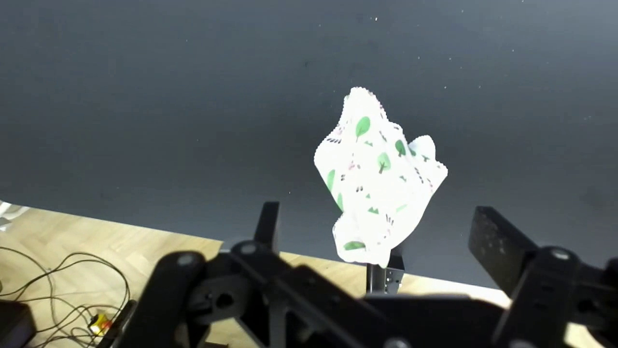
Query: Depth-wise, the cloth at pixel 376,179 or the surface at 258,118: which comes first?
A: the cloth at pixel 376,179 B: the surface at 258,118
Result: A
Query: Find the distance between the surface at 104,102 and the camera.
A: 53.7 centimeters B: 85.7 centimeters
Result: A
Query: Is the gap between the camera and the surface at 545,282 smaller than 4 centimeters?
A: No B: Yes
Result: A
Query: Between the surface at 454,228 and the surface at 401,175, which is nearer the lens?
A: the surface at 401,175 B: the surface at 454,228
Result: A
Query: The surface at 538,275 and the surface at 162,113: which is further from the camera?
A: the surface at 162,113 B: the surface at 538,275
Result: A
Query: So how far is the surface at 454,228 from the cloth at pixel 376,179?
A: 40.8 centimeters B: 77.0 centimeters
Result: A
